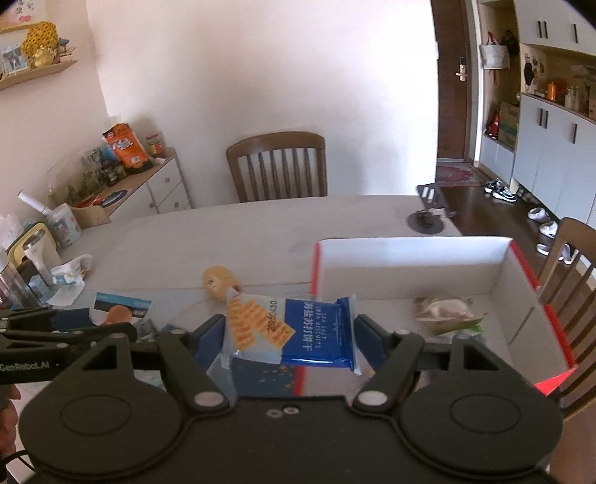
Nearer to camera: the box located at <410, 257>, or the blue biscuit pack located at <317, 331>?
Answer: The blue biscuit pack is the nearer one.
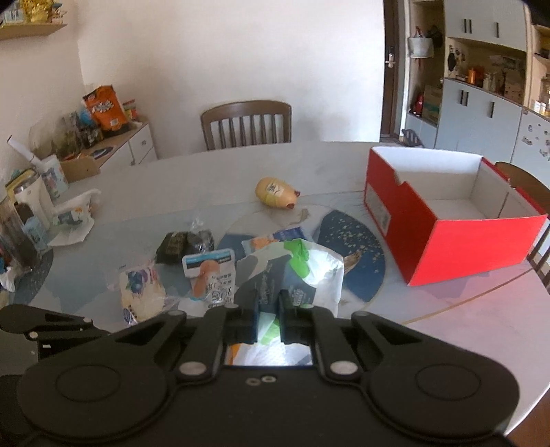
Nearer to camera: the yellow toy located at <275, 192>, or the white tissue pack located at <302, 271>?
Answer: The white tissue pack is the nearer one.
